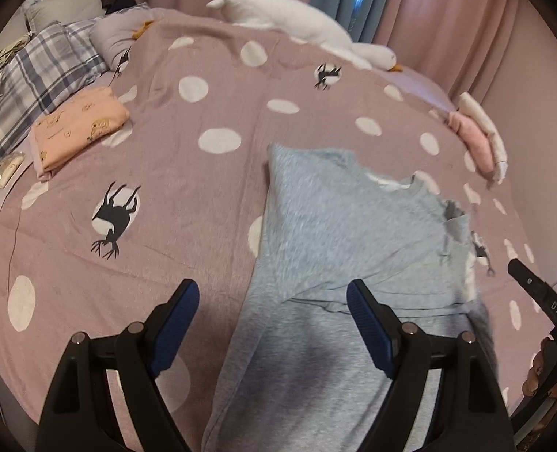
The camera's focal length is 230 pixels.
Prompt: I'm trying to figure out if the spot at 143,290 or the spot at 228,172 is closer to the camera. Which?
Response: The spot at 143,290

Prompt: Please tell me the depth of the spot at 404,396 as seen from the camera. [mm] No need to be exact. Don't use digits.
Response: Forty-one millimetres

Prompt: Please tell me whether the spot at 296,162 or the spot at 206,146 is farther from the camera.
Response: The spot at 206,146

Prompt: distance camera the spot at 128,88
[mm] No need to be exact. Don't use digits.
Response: Three hundred eighty-seven millimetres

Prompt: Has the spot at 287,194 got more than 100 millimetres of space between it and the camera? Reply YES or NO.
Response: YES

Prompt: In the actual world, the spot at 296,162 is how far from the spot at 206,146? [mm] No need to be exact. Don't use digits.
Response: One hundred forty-nine millimetres

